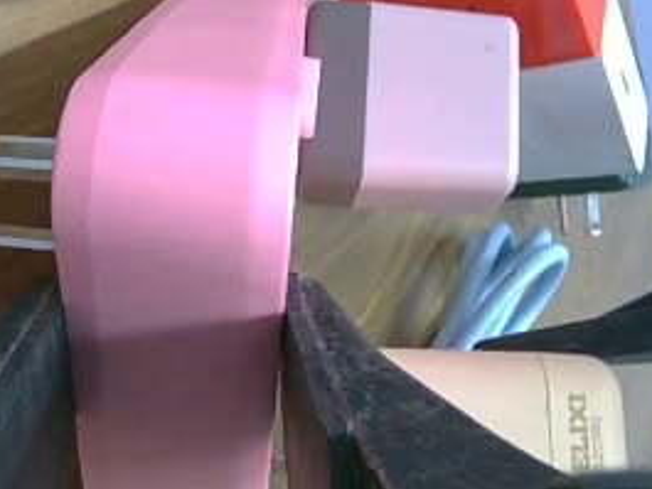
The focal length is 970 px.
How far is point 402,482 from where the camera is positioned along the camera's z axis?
0.072 metres

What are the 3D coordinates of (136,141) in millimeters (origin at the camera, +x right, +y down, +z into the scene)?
(-24, -13, 119)

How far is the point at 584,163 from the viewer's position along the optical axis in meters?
0.304

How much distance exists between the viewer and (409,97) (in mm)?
197

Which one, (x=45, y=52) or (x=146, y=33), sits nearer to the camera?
(x=146, y=33)

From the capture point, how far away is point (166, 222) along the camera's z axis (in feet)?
0.399

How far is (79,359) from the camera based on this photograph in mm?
136

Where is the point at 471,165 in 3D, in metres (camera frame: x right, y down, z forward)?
(0.028, -0.016, 0.196)

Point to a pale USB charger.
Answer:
(419, 106)

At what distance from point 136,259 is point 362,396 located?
0.137 feet

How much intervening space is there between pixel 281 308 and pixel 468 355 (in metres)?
0.068

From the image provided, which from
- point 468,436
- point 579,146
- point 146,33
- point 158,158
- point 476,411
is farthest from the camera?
point 579,146

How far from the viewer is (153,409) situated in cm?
14.2

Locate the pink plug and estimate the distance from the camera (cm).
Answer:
(188,151), 12.0 cm

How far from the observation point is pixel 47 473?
119 mm

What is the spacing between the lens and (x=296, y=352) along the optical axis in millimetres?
117

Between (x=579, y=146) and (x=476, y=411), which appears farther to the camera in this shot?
(x=579, y=146)

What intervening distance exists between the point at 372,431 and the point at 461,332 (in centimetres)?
24.7
